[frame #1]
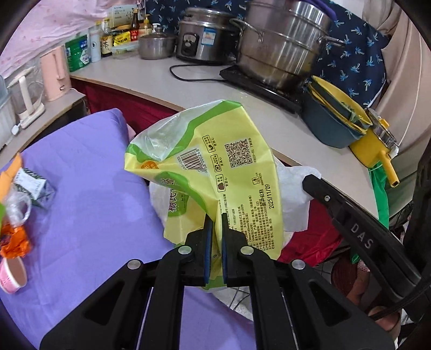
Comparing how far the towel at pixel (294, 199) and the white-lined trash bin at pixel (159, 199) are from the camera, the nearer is the towel.
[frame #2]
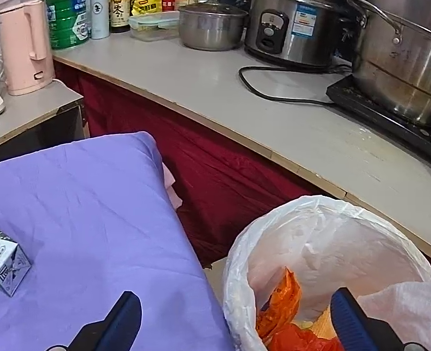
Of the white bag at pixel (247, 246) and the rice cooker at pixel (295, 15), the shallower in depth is the white bag.
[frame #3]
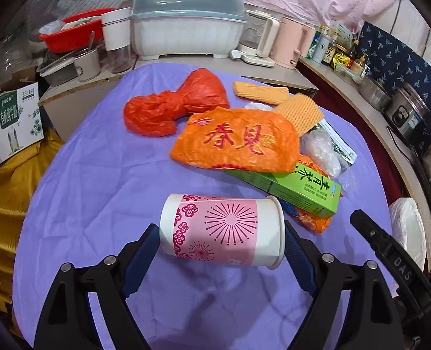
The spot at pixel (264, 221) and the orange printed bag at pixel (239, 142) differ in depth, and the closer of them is the spot at pixel (264, 221).
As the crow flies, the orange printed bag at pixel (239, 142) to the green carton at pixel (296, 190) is 81 millimetres.
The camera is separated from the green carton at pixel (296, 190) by 173 millimetres.
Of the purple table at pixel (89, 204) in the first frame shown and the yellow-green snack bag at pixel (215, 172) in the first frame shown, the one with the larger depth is the purple table.
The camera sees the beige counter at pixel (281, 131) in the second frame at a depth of 438 millimetres.
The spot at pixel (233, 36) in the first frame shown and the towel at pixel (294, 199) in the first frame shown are 696 millimetres apart.
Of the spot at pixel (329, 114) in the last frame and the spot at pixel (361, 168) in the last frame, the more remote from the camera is the spot at pixel (329, 114) in the last frame.
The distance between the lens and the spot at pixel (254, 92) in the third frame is 325 millimetres.
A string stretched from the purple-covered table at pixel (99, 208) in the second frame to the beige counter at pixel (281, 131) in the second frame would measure 281 millimetres.
